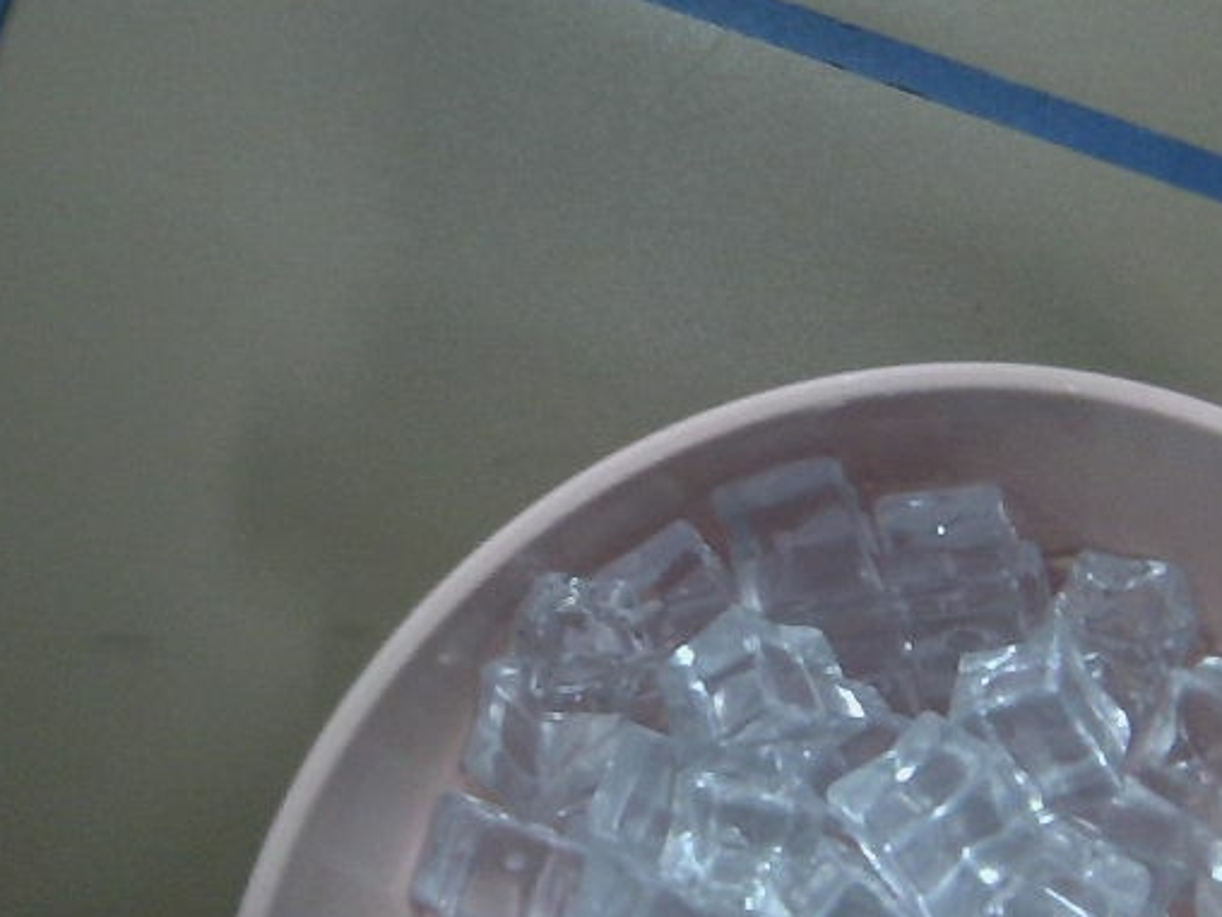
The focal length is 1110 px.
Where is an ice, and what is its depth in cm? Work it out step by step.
Pixel: (496, 877)
Edges: (425, 849), (565, 906)
Apparent size = sqrt((565 - 425)**2 + (906 - 849)**2) = 151 px
Real size ~ 2.8 cm
Depth = focal length * real size / apparent size = 1110 * 2.8 / 151 = 20.6 cm
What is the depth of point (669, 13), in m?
0.244
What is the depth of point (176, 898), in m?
0.236
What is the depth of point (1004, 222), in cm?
24.7
